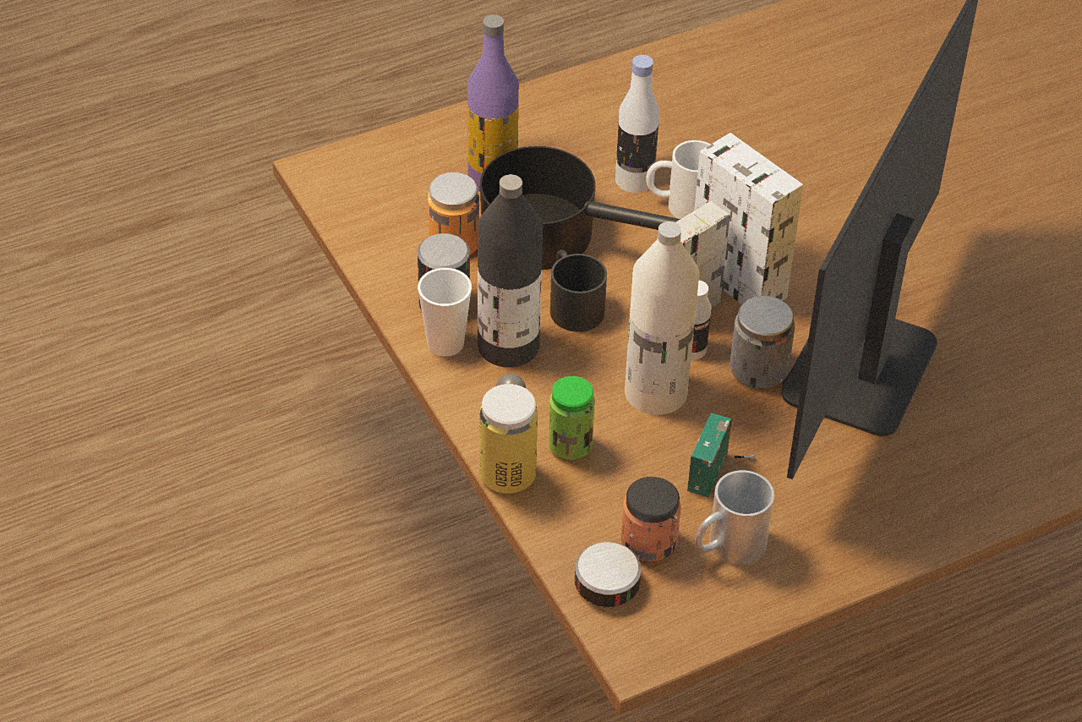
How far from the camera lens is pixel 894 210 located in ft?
9.60

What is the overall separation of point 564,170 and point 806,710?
98.2 cm

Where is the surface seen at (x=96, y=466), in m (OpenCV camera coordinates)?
(-0.787, 0.186, 3.920)

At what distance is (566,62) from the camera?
4715 mm

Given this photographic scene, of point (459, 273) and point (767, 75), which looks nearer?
point (459, 273)

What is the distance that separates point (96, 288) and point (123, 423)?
1.163ft

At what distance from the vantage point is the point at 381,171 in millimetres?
3394

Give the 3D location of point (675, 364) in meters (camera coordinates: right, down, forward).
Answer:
(0.182, 0.005, 2.994)

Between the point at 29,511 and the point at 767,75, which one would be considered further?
the point at 29,511

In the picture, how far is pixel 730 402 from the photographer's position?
3081 mm

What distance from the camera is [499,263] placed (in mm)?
2972

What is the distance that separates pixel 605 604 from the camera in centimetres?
282.4

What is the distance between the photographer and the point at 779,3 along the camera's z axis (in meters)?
3.70

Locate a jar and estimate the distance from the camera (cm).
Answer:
[571, 418], 293.2 cm

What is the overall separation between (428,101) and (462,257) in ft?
5.14

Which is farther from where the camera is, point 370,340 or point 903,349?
point 370,340

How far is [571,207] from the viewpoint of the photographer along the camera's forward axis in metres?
3.34

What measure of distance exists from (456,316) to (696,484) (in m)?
0.41
